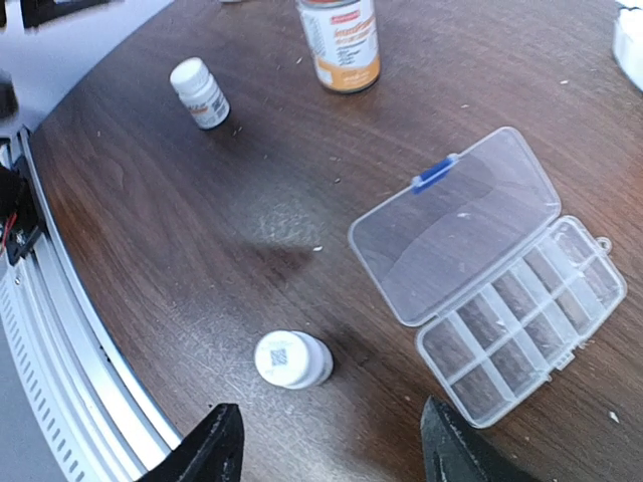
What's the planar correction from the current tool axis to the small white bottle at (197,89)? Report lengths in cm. 10.6 cm left and 9.9 cm up
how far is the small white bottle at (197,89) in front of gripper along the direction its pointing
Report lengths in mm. 207 mm
